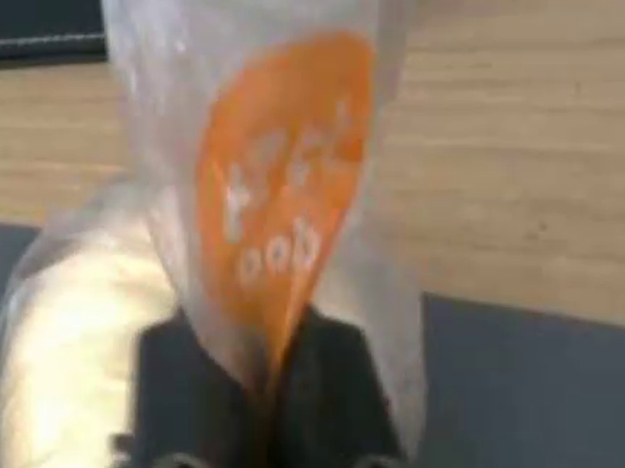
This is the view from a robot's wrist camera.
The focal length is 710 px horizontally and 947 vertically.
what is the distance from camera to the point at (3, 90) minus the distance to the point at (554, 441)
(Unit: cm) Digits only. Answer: 12.8
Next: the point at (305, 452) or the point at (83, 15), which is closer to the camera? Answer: point at (305, 452)
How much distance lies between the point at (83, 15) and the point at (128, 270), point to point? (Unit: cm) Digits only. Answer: 17.0
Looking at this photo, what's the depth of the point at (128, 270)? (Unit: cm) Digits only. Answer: 14.4
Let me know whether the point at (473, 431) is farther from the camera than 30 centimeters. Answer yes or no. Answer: No.
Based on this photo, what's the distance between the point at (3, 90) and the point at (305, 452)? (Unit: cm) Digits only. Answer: 23.8
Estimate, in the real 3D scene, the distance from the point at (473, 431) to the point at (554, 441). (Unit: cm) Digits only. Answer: 1.6
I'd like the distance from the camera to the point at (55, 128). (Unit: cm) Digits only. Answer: 26.7
